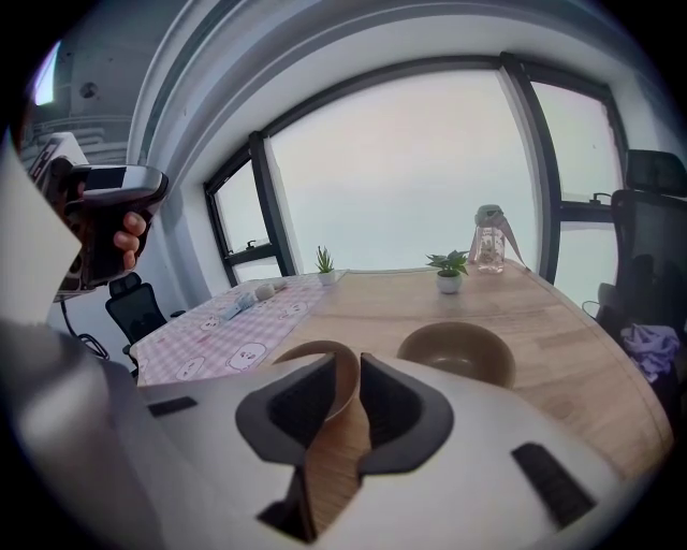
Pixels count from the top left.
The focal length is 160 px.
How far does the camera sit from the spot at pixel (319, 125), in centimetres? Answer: 80.3 centimetres
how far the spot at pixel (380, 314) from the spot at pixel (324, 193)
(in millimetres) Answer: 887 millimetres
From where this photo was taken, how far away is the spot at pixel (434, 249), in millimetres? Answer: 815 millimetres
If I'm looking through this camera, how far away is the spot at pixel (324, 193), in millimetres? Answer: 961 millimetres
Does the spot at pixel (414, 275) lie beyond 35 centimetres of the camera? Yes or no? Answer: yes
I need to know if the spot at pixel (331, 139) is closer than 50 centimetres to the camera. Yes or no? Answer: no
